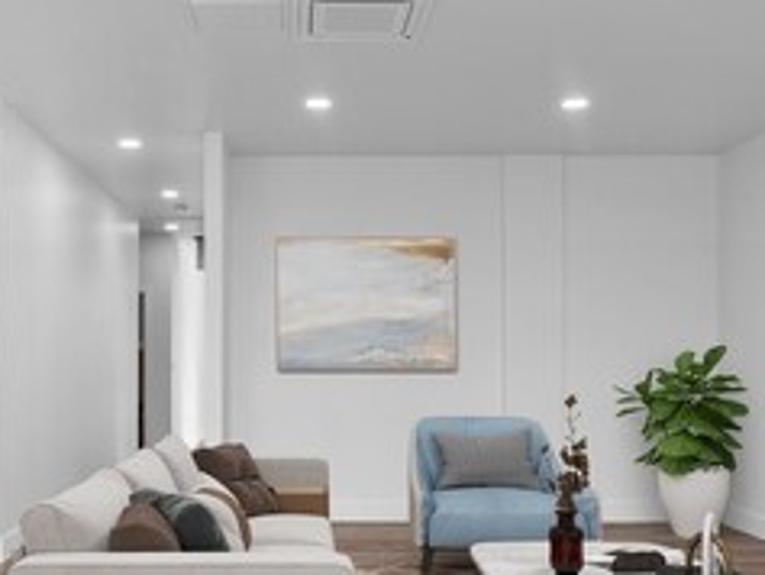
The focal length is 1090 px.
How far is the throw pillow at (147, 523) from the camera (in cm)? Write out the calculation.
Edges: (107, 539), (176, 539)
True span ~ 18.8 cm
Span in pixels = 176 - 107 = 69 px
Distance = focal length * true span / span in pixels = 1090 * 18.8 / 69 = 297.0 cm
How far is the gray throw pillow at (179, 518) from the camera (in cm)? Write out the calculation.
Edges: (132, 494), (230, 550)
True span ~ 32.3 cm
Span in pixels = sqrt((230 - 132)**2 + (550 - 494)**2) = 113 px
Distance = focal length * true span / span in pixels = 1090 * 32.3 / 113 = 311.6 cm
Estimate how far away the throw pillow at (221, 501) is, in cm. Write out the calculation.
Edges: (195, 473), (252, 541)
True span ~ 37.1 cm
Span in pixels = sqrt((252 - 195)**2 + (541 - 473)**2) = 89 px
Distance = focal length * true span / span in pixels = 1090 * 37.1 / 89 = 454.4 cm
